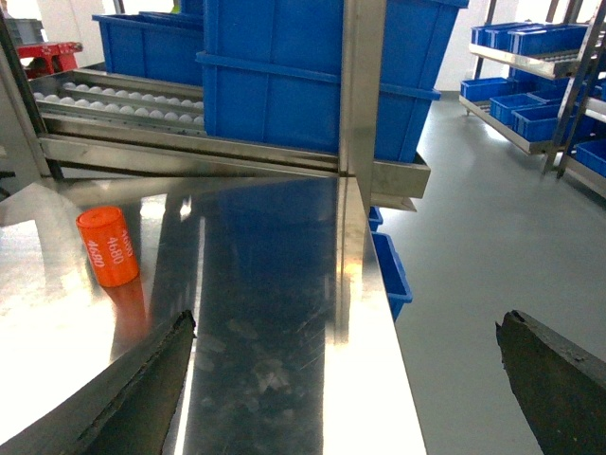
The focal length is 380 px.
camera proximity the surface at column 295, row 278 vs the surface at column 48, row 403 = surface at column 48, row 403
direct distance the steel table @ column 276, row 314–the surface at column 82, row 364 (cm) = 18.7
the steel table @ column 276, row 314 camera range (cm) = 41.0
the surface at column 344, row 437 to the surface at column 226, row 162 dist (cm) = 59.1
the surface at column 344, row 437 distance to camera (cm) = 29.1
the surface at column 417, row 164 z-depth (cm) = 82.1
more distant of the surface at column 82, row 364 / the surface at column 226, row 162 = surface at column 226, row 162
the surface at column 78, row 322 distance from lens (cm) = 39.4
